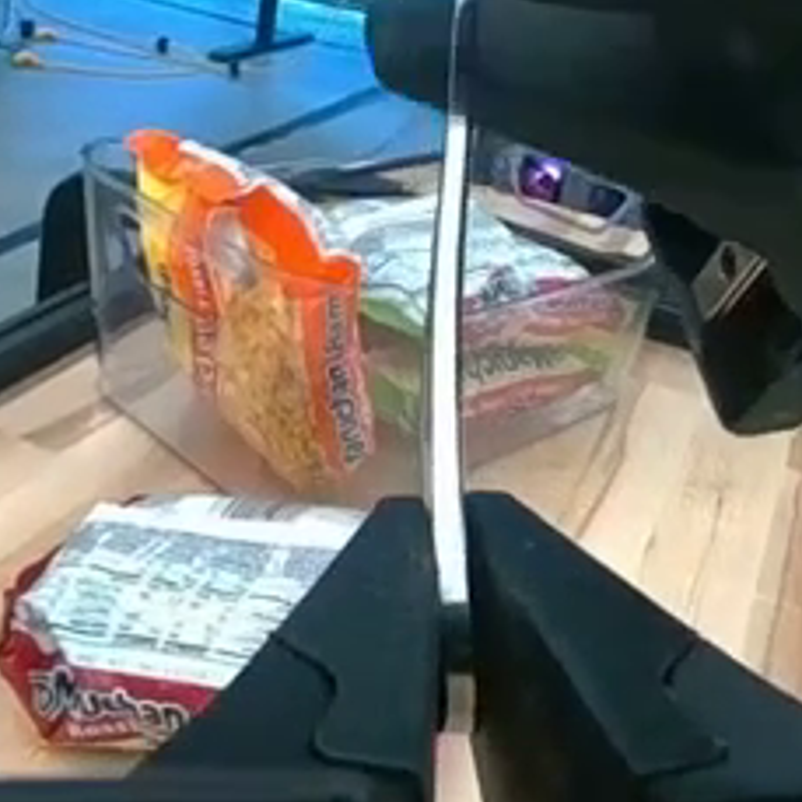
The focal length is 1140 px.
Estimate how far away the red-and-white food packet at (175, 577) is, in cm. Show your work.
Real span ≈ 8.7 cm
Endpoints: (34, 719), (252, 501)
Span in pixels = sqrt((252 - 34)^2 + (719 - 501)^2) = 308 px
Distance from the camera = focal length * real span / span in pixels = 1140 * 8.7 / 308 = 32.2 cm
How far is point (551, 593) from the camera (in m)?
0.082
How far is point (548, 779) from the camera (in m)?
0.073
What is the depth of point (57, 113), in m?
3.668
